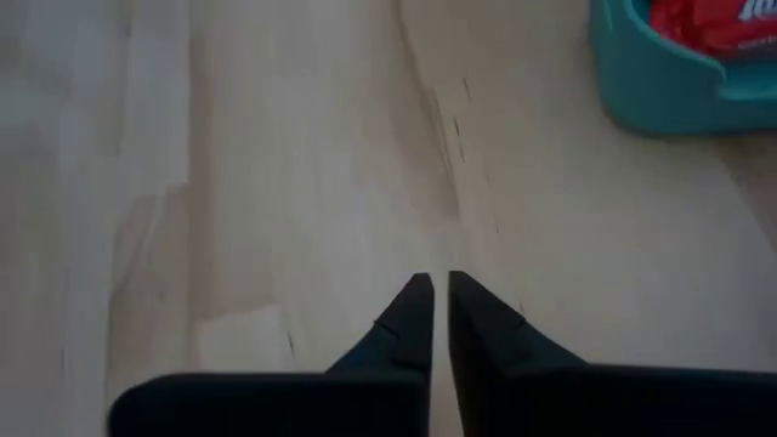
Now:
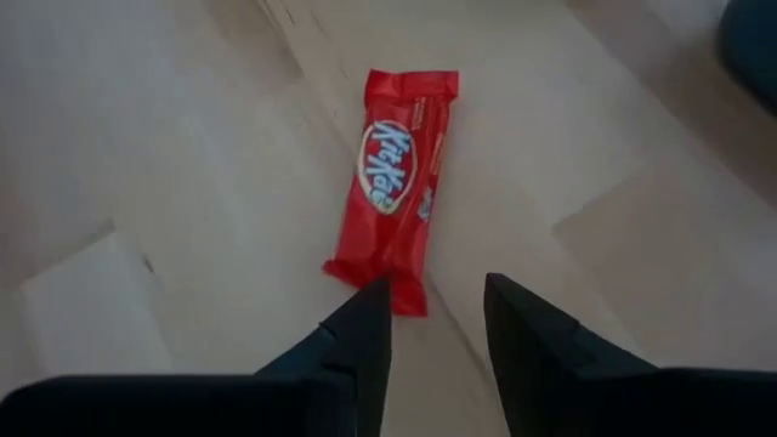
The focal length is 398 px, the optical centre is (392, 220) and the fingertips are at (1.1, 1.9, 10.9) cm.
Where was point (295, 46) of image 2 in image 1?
[460, 185]
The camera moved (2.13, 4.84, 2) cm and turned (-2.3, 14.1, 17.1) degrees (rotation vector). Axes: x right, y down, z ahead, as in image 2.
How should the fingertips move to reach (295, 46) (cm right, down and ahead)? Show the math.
Same point in image 1: (460, 185)
Lens distortion: small
With the camera's turn undone = (460, 185) rotated by (2.3, -14.1, -17.1) degrees = (347, 165)
Shift in y = 165 - 46 = 119 px
Pixels from centre = 165 - 220 = -55 px
Depth = (focal length * move down - pixels from centre * move ahead) / shift = (398 * 4.84 - (-55) * 2) / 119 = (1926.32 - (-110)) / 119 = 2036.32 / 119 = 17.1 cm
Right of the camera = (x - centre x) * depth / focal length = (295 - 392) * 17.1 / 398 = -4.2 cm
Down from the camera = (y - centre y) * depth / focal length = (46 - 220) * 17.1 / 398 = -7.5 cm
From the fingertips = (right, down, depth) - fingertips = (-4.2, -7.5, 17.1) - (1.1, 1.9, 10.9) = (-5.3, -9.4, 6.2) cm
Would the fingertips close on that exact spot? no
